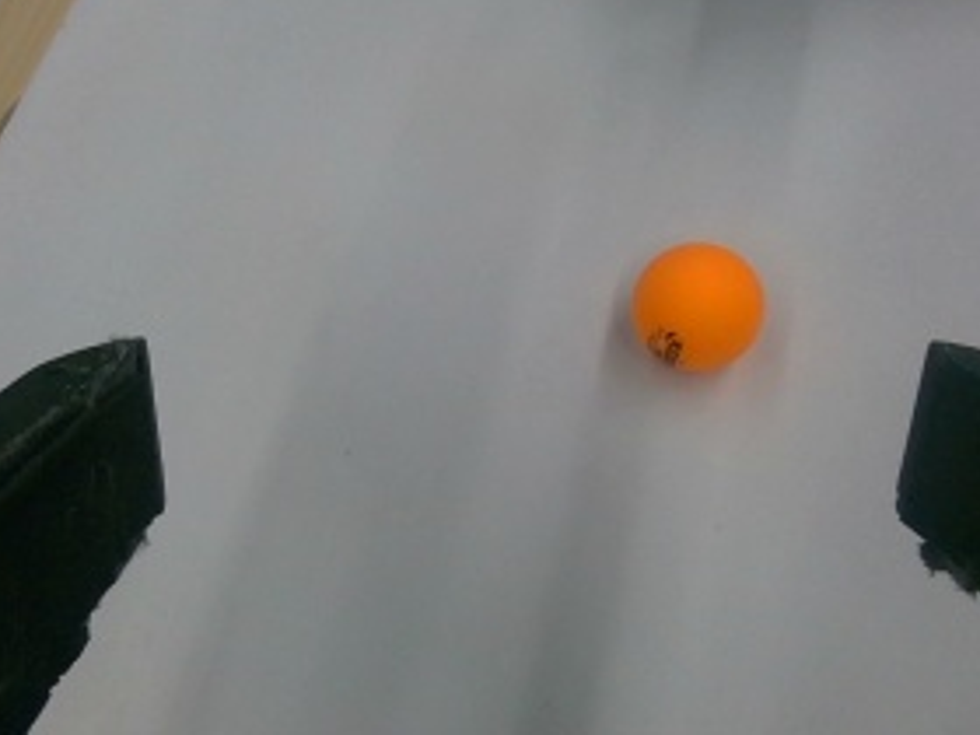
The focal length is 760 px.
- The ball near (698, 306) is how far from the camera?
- 0.224 m.
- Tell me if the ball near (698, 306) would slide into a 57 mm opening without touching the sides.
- Yes.
